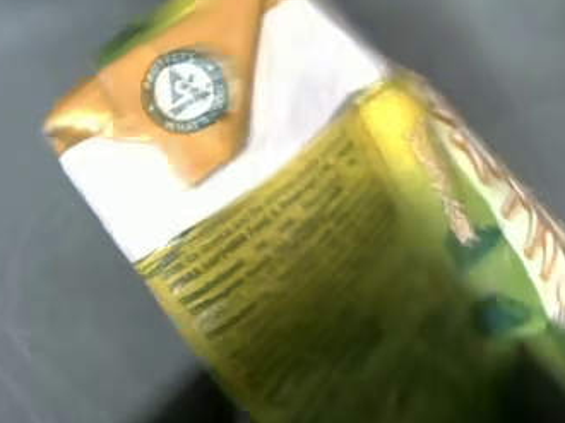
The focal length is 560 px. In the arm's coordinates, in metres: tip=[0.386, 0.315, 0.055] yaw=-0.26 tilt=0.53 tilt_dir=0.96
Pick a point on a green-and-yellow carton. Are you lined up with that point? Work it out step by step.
Green-and-yellow carton: pixel (377, 259)
Spot straight below the gripper: (356, 369)
Offset right in the image ≈ -0.002 m
Offset up in the image ≈ 0.021 m
Image right, in the arm's axes = (cos(yaw), sin(yaw)) = (cos(-0.26), sin(-0.26)) = (0.966, -0.257)
Image up, in the arm's axes = (-sin(yaw), cos(yaw)) = (0.257, 0.966)
Move = offset right × image right + offset up × image up = -0.002 × (0.966, -0.257) + 0.021 × (0.257, 0.966) = (0.003, 0.021) m
New position = tip + move = (0.386, 0.315) + (0.003, 0.021) = (0.389, 0.336) m
Distance to move = √(0.003² + 0.021²) = 0.021 m
Lined up (within 0.02 m)? 0.021 ≥ 0.02, so no
